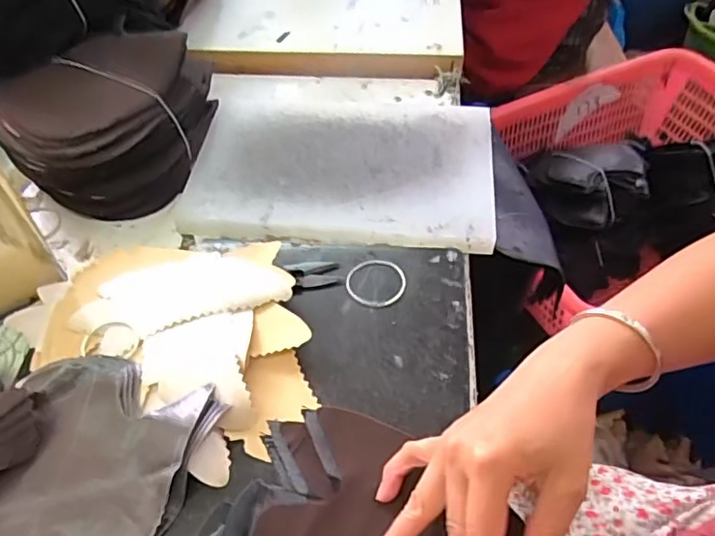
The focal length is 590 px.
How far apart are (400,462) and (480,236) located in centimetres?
24.2

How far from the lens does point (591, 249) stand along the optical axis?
828 mm

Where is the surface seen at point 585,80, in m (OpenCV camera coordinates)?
(0.348, -0.284, 0.921)

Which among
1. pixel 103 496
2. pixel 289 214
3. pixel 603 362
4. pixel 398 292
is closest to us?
pixel 603 362

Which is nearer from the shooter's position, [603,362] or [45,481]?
[603,362]

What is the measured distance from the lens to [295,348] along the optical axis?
17.30 inches

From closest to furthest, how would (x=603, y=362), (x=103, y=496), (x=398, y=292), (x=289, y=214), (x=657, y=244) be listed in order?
(x=603, y=362) < (x=103, y=496) < (x=398, y=292) < (x=289, y=214) < (x=657, y=244)

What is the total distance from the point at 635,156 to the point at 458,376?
1.714 ft

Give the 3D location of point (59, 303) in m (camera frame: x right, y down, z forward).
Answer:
(-0.243, 0.030, 0.478)

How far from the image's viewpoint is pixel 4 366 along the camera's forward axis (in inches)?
18.44

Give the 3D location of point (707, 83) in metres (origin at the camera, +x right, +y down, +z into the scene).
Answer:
(0.546, -0.285, 0.940)

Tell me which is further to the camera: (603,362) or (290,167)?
(290,167)

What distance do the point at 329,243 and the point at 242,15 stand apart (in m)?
0.394

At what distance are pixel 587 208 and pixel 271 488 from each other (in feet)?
1.908

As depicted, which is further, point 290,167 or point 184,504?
point 290,167

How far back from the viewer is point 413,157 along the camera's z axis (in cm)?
59.2

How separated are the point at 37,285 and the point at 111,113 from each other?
0.171 m

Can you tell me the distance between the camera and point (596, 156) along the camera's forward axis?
81.1 centimetres

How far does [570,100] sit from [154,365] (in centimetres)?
76.5

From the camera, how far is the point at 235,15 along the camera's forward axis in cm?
77.0

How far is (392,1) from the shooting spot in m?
0.765

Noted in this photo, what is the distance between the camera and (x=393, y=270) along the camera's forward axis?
1.652 ft

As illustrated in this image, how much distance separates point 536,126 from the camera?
942 millimetres
